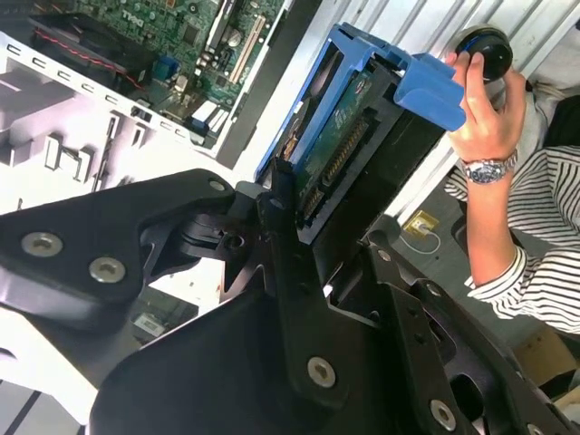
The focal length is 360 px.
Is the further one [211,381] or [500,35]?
[500,35]

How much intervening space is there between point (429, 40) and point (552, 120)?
16.47 inches

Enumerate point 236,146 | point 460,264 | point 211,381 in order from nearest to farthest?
point 211,381 < point 236,146 < point 460,264

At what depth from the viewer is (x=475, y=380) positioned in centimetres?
9.3

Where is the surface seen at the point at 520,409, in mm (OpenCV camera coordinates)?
(53, 44, 82)

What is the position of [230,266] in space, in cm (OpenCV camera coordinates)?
(-1.8, 1.6, 11.0)

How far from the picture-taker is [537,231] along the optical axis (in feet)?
2.63

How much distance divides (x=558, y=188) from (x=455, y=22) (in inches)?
16.78

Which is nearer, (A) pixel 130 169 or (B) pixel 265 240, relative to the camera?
(B) pixel 265 240

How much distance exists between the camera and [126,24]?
0.44 metres

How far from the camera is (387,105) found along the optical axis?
0.338 feet

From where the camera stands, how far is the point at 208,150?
0.36 metres

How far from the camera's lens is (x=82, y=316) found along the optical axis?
63 millimetres

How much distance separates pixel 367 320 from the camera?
0.09 metres

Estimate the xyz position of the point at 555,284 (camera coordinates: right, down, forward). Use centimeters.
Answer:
(42.4, 10.8, 56.4)

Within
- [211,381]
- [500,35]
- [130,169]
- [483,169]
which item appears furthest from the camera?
[130,169]

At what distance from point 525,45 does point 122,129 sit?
55.2cm

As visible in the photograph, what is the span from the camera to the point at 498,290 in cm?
60.9

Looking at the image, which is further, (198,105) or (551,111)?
(551,111)

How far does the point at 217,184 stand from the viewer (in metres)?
0.11

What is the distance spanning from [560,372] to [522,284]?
5.326ft

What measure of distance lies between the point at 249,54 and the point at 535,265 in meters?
0.56

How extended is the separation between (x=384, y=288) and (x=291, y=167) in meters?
0.07
